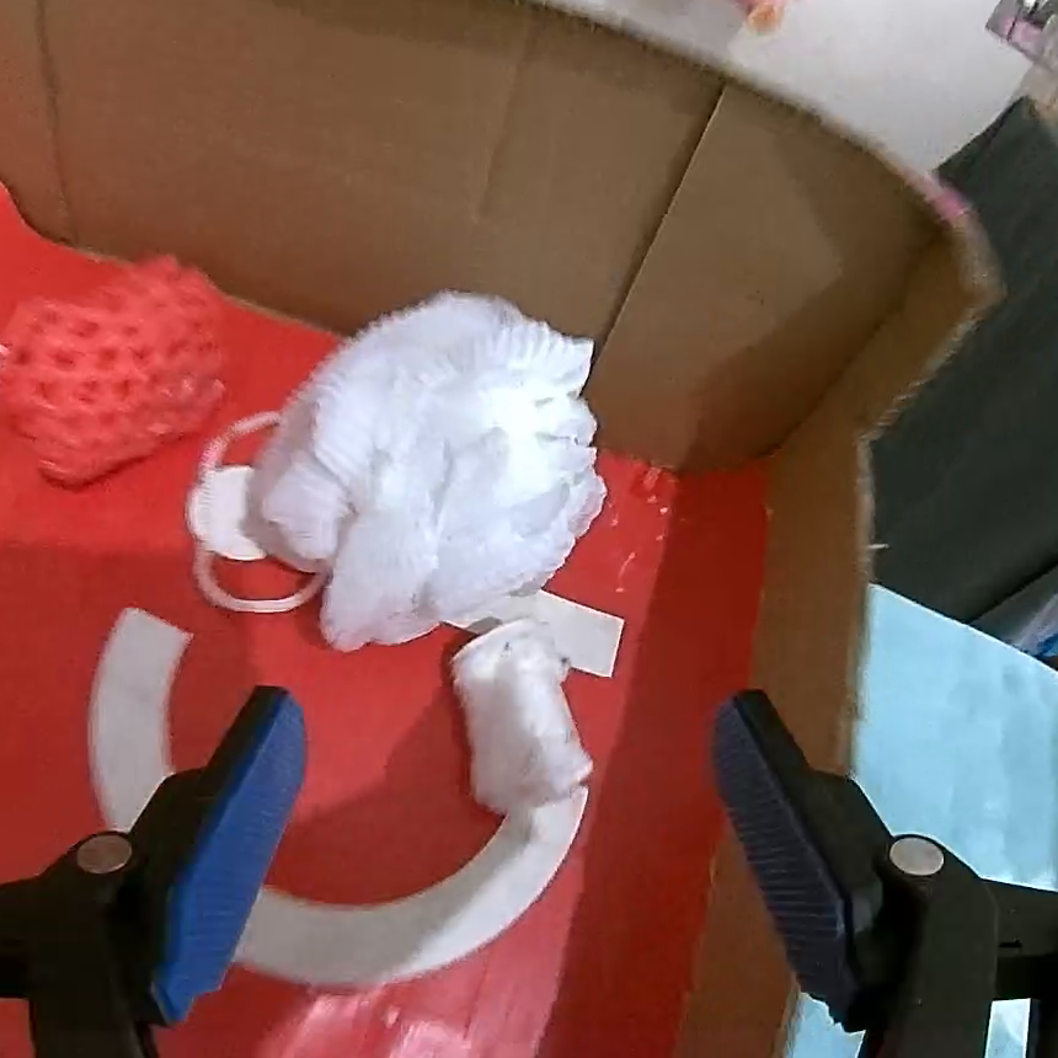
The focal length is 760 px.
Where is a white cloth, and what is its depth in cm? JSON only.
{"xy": [432, 474], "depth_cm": 17.7}
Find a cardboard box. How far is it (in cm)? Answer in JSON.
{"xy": [357, 140], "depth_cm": 19.6}
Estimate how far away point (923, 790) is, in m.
0.23
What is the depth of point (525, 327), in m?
0.18
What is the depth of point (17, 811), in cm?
15.7
